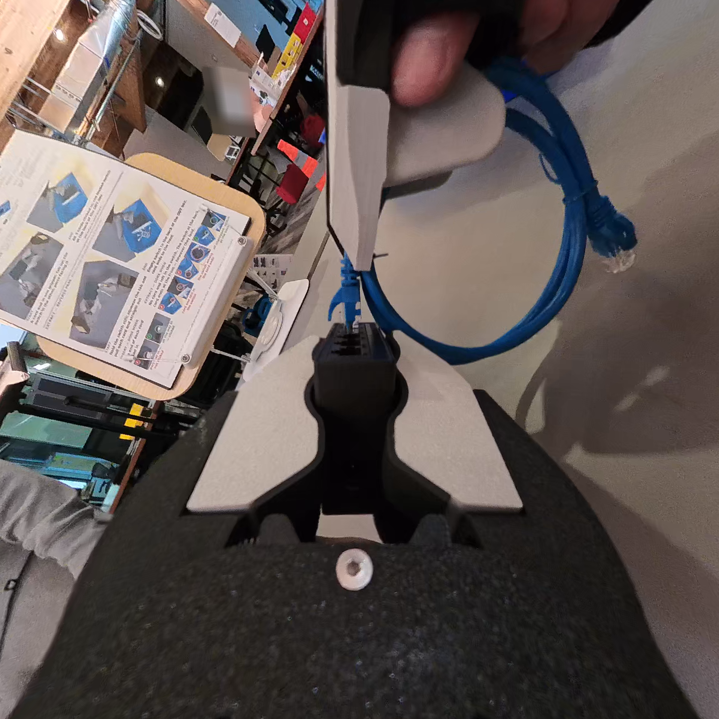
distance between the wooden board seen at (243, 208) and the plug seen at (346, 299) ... 0.438 m.
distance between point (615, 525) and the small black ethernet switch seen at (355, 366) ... 0.137 m.
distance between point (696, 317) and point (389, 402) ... 0.150 m.
